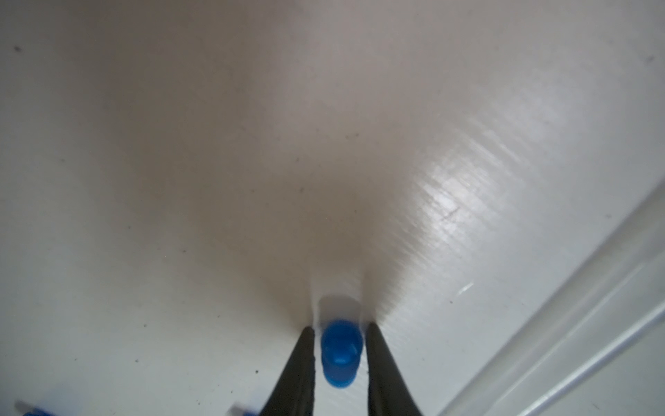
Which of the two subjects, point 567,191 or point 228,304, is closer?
point 567,191

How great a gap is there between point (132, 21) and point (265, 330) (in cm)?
11.2

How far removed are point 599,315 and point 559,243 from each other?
0.036 metres

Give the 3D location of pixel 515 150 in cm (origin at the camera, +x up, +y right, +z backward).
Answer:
(1.4, 4.9, -6.4)

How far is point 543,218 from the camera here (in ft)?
0.233

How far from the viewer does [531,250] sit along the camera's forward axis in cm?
7.6

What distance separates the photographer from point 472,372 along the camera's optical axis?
0.338 ft

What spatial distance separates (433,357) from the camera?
10.2 centimetres

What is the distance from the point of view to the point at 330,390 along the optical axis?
0.381 feet

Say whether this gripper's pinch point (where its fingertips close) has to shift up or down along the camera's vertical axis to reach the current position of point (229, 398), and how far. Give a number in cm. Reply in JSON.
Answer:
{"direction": "down", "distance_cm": 4.8}

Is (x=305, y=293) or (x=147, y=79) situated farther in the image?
(x=305, y=293)

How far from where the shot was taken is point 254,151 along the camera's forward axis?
7.4cm

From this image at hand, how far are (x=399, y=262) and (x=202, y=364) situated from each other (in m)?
0.112

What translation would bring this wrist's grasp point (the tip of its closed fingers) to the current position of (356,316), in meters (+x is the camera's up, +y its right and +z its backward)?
(0.007, 0.007, -0.002)

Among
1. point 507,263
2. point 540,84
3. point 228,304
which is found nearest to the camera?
point 540,84

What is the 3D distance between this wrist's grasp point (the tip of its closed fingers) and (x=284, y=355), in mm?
35

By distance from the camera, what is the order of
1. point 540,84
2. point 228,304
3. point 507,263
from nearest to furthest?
point 540,84 < point 507,263 < point 228,304

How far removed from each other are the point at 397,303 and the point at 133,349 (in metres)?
0.132

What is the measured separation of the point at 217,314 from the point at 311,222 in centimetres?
6.4

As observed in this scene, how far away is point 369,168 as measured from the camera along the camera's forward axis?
7.2 centimetres

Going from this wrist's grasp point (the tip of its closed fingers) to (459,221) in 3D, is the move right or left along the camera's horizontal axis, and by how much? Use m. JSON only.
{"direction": "right", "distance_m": 0.039}

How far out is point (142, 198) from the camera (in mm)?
84

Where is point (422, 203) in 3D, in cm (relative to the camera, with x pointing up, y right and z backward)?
(0.0, 2.7, -7.5)

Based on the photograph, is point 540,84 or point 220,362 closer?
point 540,84

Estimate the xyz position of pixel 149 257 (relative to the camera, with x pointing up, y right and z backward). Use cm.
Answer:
(-2.1, -7.7, -9.5)

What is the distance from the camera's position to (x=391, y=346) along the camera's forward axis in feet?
0.335

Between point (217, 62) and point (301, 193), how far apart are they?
0.139 ft
